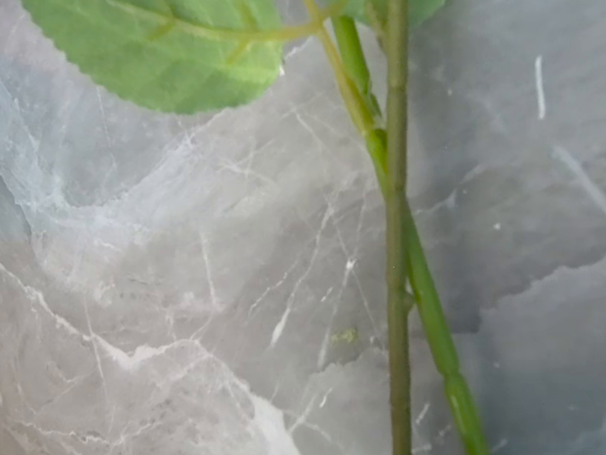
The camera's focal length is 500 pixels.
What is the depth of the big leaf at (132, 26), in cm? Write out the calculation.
Physical size ≈ 4.3 cm
Edges: (36, 24), (274, 30)
Size in the image = √((274 − 36)² + (30 − 24)²) = 238 px
Depth = focal length × physical size ÷ size in the image = 500 × 4.3 ÷ 238 = 9.0 cm
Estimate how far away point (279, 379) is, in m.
0.14
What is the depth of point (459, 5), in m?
0.11
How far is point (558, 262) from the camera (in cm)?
9.8
